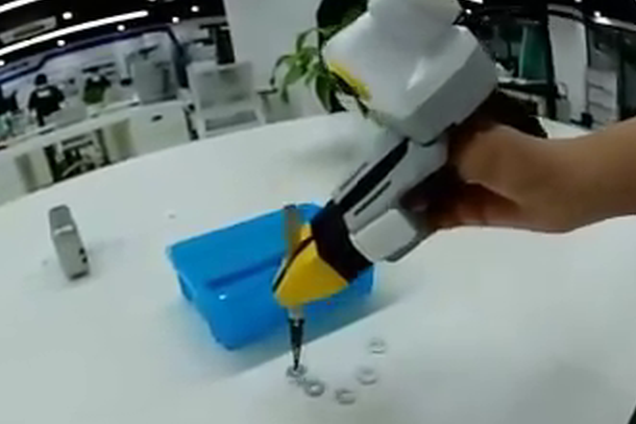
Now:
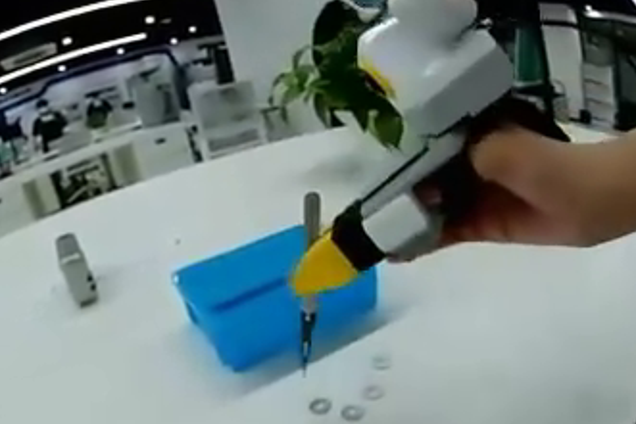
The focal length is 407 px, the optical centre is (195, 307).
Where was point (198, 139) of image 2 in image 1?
[195, 117]
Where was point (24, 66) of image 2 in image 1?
[22, 39]
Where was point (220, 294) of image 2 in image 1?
[214, 271]
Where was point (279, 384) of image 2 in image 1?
[273, 364]
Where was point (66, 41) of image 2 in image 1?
[66, 15]
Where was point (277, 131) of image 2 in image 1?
[275, 113]
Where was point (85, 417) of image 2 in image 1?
[73, 391]
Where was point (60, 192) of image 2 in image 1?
[54, 166]
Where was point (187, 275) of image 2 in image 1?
[181, 250]
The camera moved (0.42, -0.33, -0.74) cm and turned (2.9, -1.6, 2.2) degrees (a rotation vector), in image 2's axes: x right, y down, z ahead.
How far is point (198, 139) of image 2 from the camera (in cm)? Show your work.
In image 1: (195, 117)
Lens distortion: too large to triangulate
Depth by eye ≈ 274.2 cm
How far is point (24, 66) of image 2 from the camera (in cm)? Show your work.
In image 1: (22, 39)
Lens distortion: too large to triangulate
Depth by eye ≈ 428.7 cm
